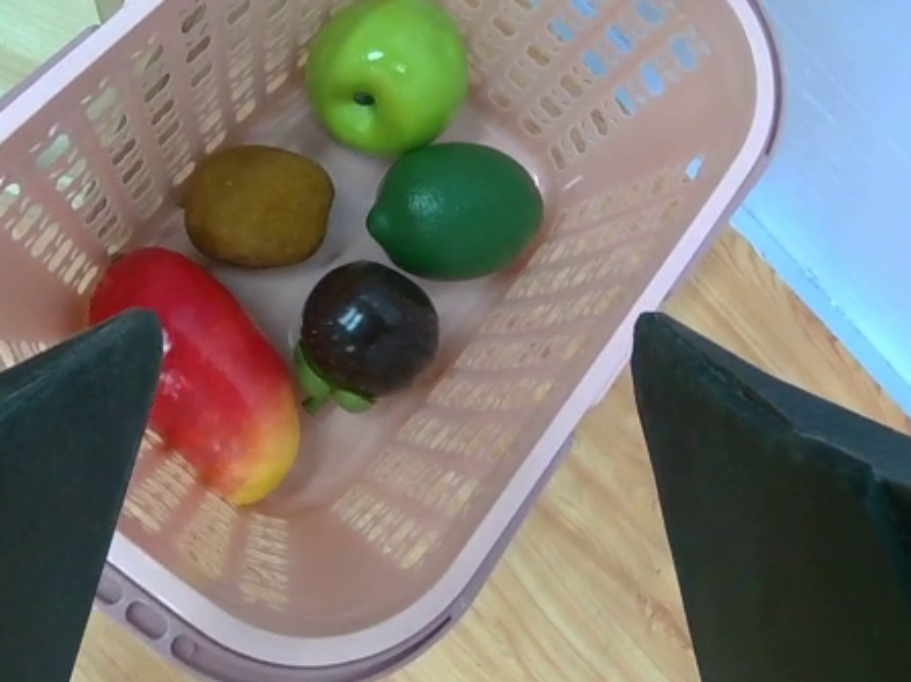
**If this photo were rotated 180 degrees, would the pink basket at <624, 58> end up right of centre?
[1] yes
[2] no**
2

**In a swap of the red fruit at <223, 401> and the dark purple fruit at <368, 329>, is the red fruit at <223, 401>'s trip across the image toward the left or right?
[1] left
[2] right**
2

**Counting sideways only, which of the red fruit at <223, 401> or the dark purple fruit at <368, 329> sits farther from the left side of the frame?
[1] the red fruit
[2] the dark purple fruit**
2

**In the picture, is moving to the pink basket at <624, 58> from the centre a move away from or towards the left edge?
[1] towards
[2] away from**
2

